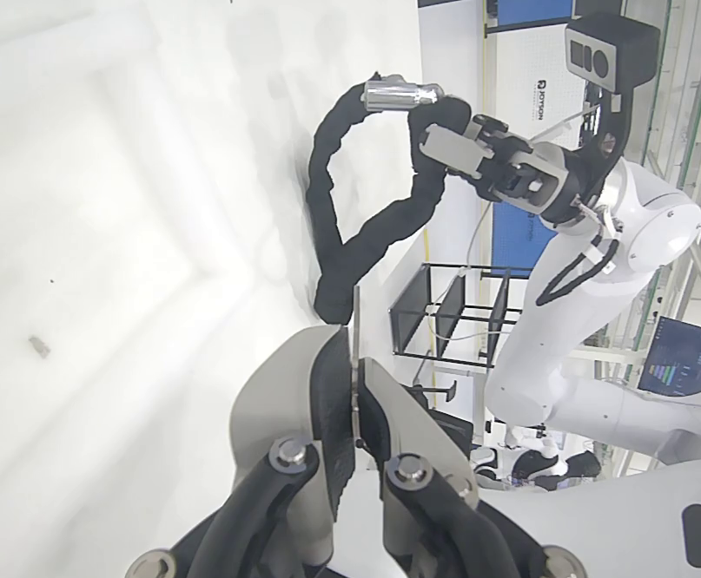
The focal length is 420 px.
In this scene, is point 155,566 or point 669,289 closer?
point 155,566

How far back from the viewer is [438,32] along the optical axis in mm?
2914

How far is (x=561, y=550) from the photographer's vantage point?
2.71 inches

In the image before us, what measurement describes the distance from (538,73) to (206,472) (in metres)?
3.968

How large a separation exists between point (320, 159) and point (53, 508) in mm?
325

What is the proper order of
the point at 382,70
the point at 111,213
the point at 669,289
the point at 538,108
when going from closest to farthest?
the point at 111,213
the point at 382,70
the point at 538,108
the point at 669,289

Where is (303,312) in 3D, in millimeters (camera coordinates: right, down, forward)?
(-48, 25, 431)

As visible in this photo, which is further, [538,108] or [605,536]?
[538,108]

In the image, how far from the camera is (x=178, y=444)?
0.288 m

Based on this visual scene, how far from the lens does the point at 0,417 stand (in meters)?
0.174

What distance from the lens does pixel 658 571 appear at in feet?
1.071

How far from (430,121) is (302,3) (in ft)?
0.585

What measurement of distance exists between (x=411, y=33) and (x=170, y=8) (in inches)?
18.97

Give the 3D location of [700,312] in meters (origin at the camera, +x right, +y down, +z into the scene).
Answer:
(3.390, 0.205, 3.901)

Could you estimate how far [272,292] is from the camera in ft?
1.259

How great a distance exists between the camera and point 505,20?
129.04 inches

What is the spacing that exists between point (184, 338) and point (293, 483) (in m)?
0.199

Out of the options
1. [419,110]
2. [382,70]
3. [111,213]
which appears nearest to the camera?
[111,213]

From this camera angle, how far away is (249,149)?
349mm

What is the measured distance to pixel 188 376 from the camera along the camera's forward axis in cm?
29.7

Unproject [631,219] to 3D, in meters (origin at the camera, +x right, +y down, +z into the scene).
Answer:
(0.250, -0.063, 0.375)

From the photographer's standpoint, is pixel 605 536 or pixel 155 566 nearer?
pixel 155 566

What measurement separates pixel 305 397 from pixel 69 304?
0.169 m
